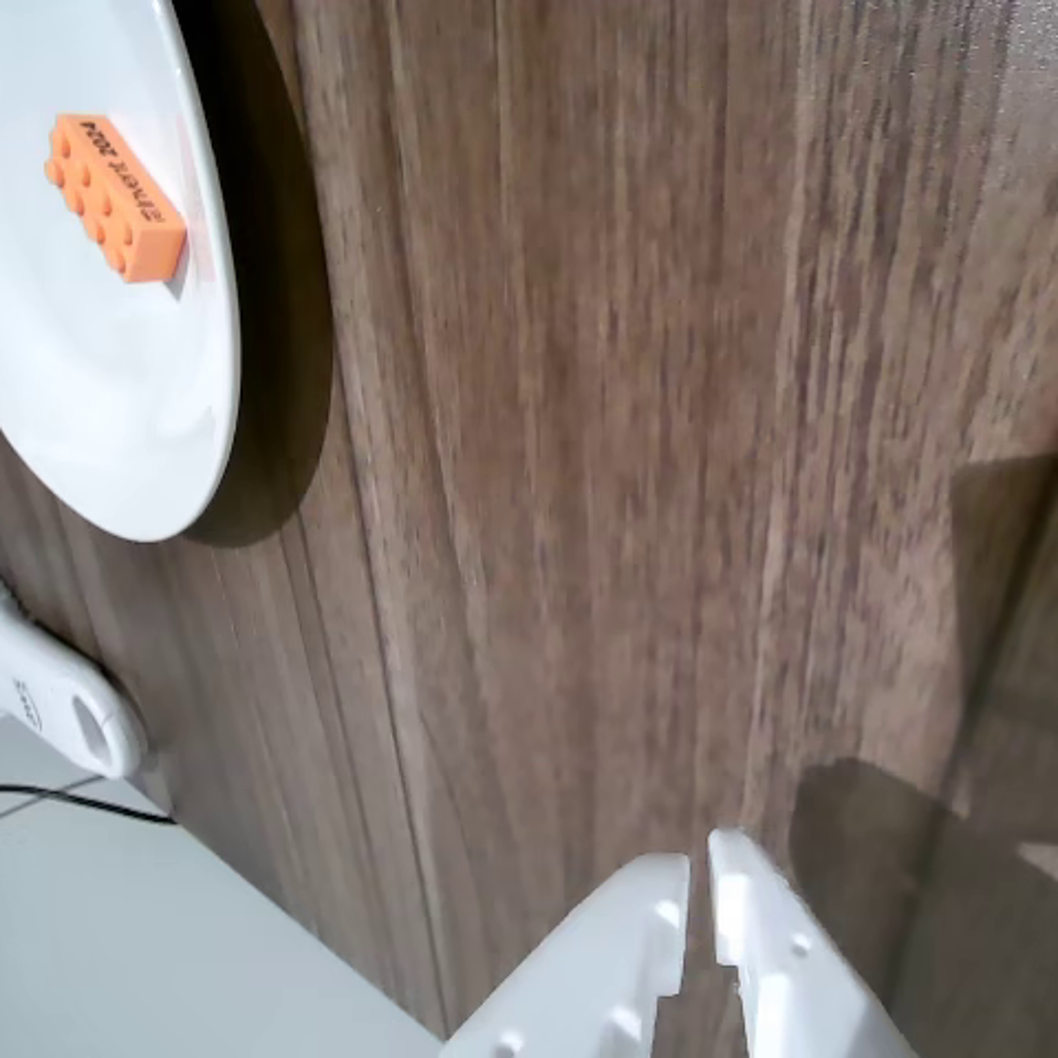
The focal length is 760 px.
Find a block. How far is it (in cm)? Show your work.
Location: (109, 188)
Edges: (82, 221), (147, 172)
Size in pixels = √((147 − 82)² + (221 − 172)²) = 81 px
Actual size ≈ 1.9 cm
Depth = focal length × actual size / size in pixels = 760 × 1.9 / 81 = 17.8 cm
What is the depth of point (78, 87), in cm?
18.9
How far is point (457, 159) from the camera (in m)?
0.135
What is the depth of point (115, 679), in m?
0.364
